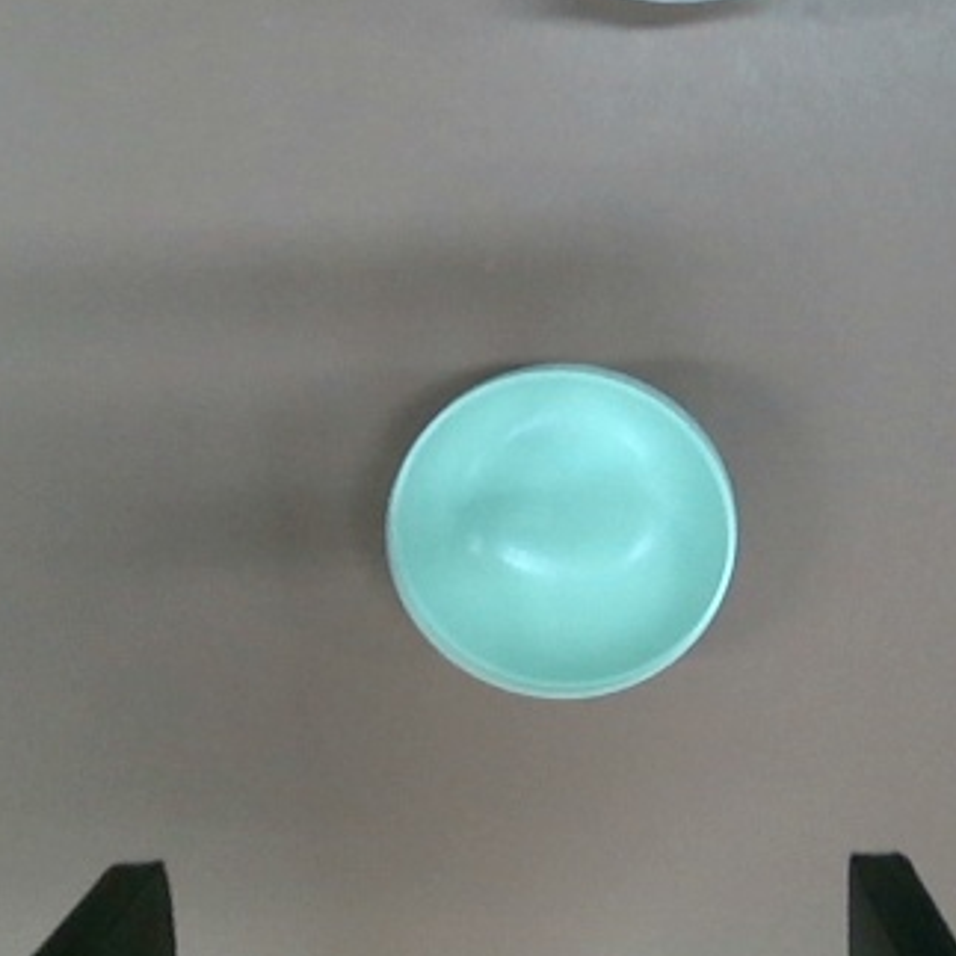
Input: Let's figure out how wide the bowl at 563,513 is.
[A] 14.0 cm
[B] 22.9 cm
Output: [A]
